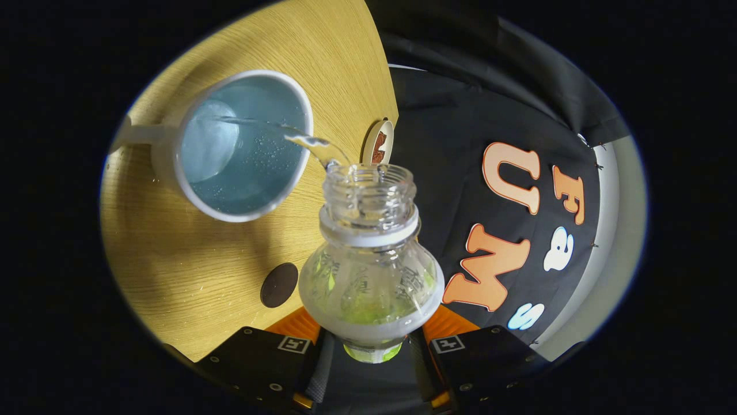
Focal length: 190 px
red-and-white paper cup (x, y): not in frame
nearer the camera, point (522, 143) or the white cup: white cup
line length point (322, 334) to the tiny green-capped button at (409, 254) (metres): no tiny green-capped button visible
distance from camera to point (355, 306) (metres): 0.072
the dark round disc at (279, 283)–point (445, 297) distance (metres): 0.553
